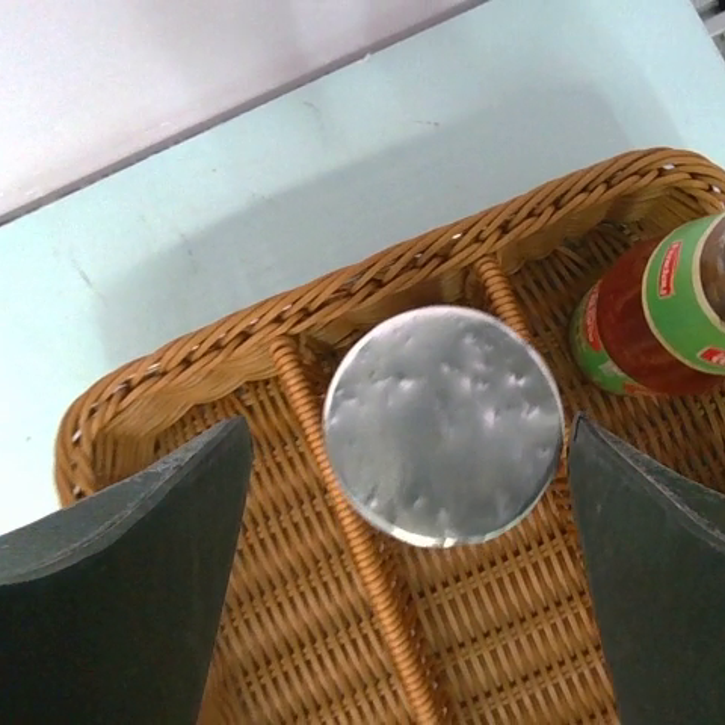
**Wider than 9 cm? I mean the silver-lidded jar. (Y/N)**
N.

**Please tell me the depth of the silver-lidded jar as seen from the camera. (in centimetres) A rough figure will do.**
15 cm.

